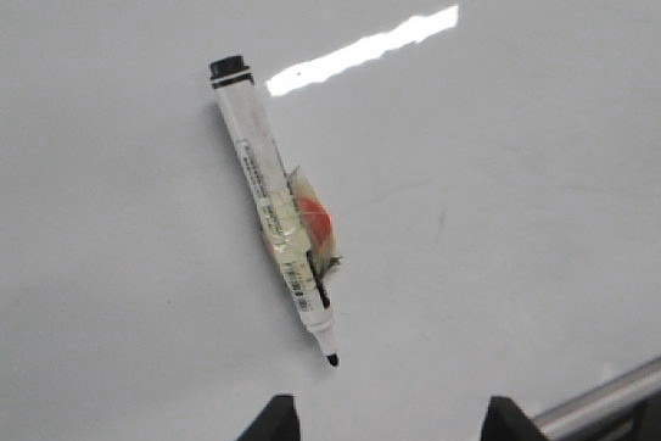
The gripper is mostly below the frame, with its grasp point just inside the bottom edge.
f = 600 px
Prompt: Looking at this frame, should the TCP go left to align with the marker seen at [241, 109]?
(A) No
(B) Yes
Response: (B) Yes

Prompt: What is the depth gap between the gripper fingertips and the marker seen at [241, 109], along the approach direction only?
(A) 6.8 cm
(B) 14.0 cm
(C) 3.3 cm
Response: (B) 14.0 cm

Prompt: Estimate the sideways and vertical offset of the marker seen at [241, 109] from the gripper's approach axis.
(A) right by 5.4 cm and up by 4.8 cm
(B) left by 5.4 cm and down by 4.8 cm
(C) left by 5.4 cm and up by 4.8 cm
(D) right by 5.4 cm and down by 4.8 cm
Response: (C) left by 5.4 cm and up by 4.8 cm

